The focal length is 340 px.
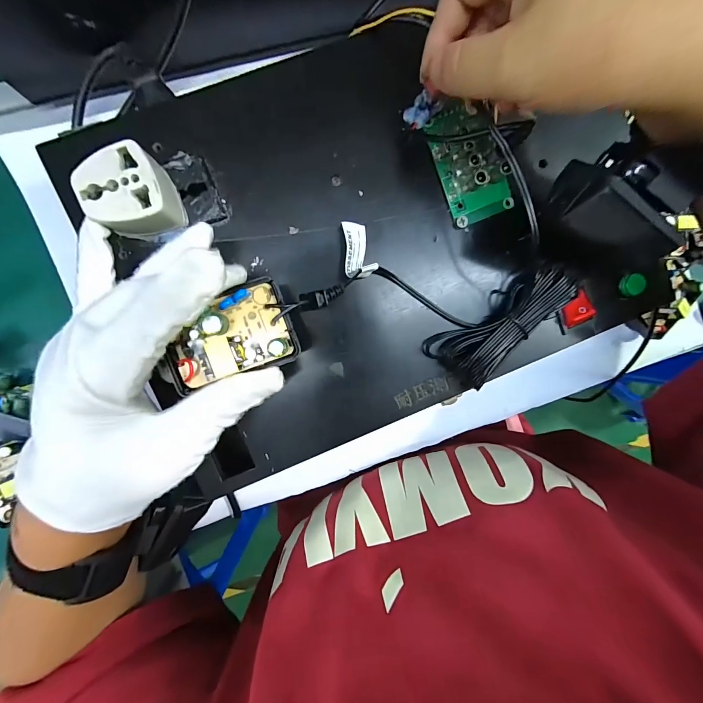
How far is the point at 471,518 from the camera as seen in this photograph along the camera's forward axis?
0.219m

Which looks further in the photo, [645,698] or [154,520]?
[154,520]

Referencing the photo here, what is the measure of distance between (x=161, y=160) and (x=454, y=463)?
27.0 cm

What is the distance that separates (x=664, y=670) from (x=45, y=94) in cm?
45.3

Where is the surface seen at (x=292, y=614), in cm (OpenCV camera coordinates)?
(-3.6, 16.0, 20.7)

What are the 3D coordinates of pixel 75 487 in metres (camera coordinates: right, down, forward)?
(-0.113, 0.056, 0.140)

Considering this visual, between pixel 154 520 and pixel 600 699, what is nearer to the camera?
pixel 600 699

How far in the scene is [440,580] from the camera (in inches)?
7.90

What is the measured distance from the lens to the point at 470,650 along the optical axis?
0.551ft

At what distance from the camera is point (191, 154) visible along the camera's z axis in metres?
0.194

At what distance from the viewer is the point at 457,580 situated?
0.196 meters

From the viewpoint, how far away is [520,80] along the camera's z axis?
135mm

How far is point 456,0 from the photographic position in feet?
0.492

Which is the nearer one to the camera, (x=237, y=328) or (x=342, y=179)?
(x=237, y=328)

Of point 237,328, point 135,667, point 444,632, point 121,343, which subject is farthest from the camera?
point 135,667

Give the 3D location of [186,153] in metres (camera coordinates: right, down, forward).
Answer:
(-0.094, -0.113, 0.194)

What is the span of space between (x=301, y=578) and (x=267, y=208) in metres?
0.235

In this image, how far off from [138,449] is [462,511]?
0.194 meters

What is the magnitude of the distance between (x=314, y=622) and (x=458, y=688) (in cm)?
8.2

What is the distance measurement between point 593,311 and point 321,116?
8.38 inches

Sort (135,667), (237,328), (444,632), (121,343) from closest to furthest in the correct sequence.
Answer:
(121,343) → (237,328) → (444,632) → (135,667)

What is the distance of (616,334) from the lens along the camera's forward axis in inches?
11.66

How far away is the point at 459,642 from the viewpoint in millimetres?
172
